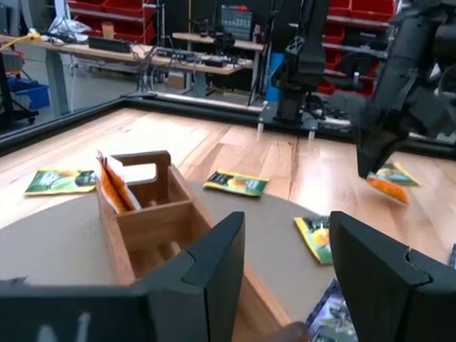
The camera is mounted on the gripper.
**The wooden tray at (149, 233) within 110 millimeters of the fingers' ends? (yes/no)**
no

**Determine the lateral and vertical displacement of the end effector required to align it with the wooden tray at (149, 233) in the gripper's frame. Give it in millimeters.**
105 millimeters left, 81 millimeters down

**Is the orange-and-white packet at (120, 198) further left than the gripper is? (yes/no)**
yes

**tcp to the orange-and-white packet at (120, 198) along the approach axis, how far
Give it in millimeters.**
roughly 141 millimeters

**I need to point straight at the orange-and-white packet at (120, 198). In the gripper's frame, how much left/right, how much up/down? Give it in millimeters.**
131 millimeters left, 53 millimeters down

